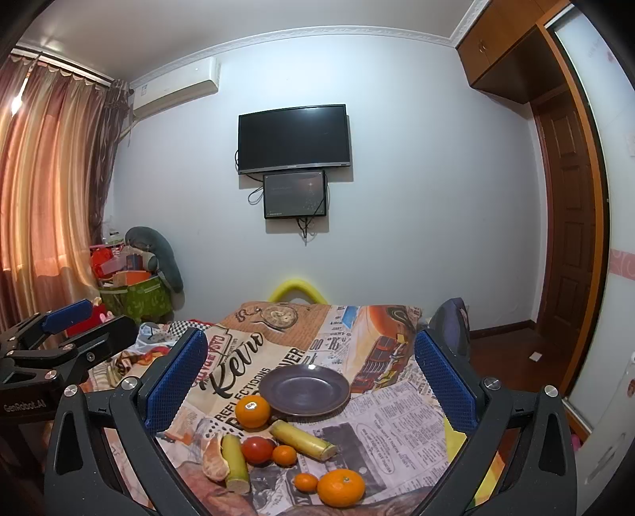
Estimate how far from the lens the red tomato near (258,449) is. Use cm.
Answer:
28.2 centimetres.
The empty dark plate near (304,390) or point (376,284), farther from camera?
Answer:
Point (376,284).
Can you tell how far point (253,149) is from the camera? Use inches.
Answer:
57.0 inches.
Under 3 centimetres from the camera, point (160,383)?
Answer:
No.
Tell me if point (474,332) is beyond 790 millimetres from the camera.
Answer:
Yes.
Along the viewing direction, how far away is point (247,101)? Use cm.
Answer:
145.8 centimetres.
